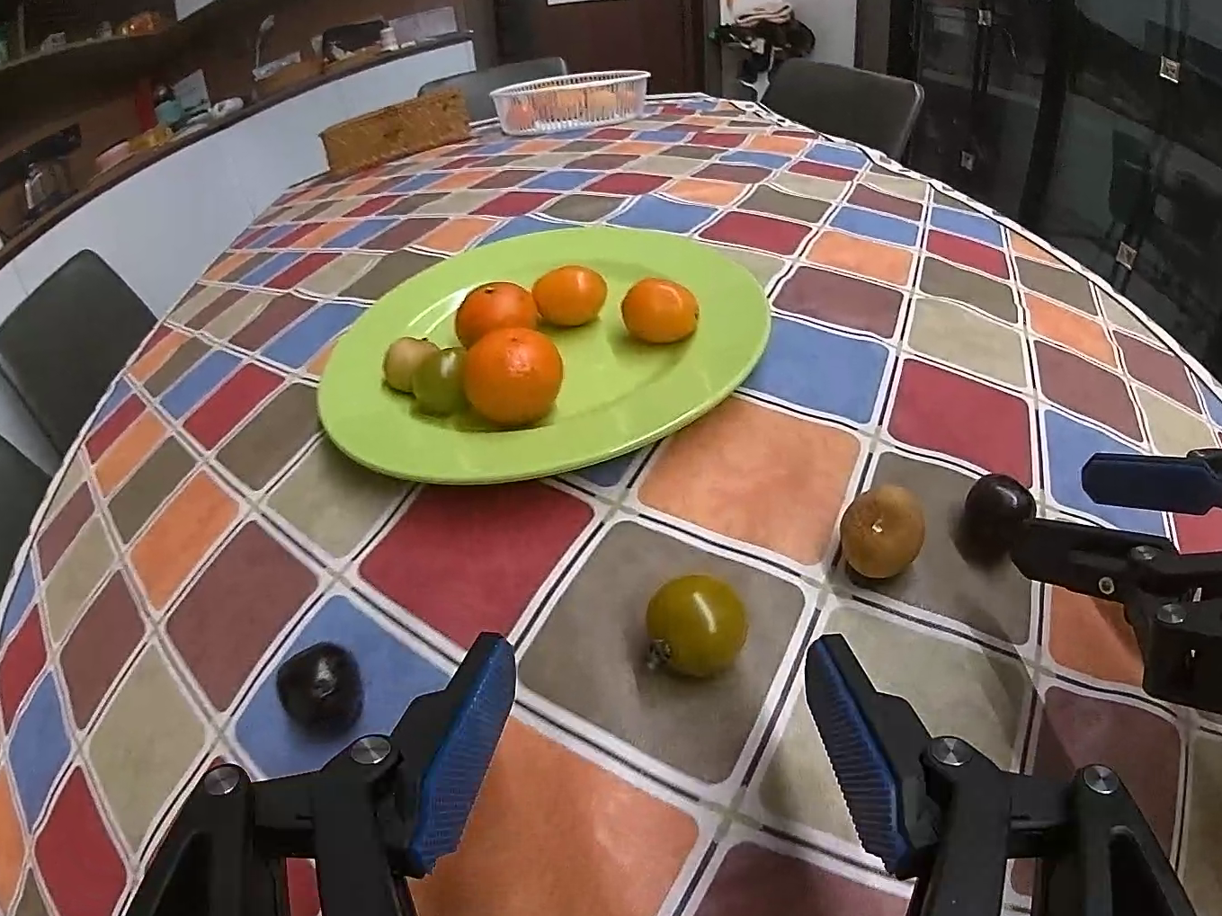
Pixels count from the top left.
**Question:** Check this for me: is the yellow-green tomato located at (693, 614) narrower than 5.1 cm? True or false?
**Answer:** True

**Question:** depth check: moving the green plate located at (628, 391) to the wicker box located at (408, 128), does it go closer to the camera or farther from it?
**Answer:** Farther

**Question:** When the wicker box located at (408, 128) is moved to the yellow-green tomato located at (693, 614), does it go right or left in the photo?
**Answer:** Right

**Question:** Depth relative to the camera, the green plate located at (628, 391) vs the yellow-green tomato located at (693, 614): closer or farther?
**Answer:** Farther

